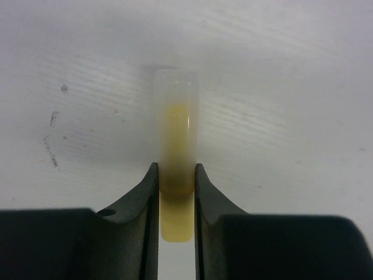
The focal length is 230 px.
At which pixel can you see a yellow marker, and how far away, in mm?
(176,134), 144 mm

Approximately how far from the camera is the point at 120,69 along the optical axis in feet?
0.451

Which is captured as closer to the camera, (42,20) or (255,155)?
(42,20)

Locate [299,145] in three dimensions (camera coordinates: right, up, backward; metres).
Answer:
(0.083, -0.003, -0.171)

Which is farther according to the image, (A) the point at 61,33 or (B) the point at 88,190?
(B) the point at 88,190

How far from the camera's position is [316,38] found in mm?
139

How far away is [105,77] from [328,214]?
13.8 cm

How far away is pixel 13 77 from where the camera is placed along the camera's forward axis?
13.5 cm

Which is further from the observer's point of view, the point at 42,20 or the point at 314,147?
the point at 314,147

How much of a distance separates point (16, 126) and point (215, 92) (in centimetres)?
13.3

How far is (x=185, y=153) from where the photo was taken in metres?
0.148

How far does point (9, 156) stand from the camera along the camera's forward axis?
15.6 cm

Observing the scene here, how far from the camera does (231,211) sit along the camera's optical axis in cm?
7.5

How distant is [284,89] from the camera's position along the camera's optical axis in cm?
15.1

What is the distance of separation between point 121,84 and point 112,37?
2.7 centimetres

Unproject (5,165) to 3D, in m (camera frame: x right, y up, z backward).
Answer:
(-0.131, -0.017, -0.159)

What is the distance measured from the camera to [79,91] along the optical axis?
0.141m

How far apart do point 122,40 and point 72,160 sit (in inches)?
3.55
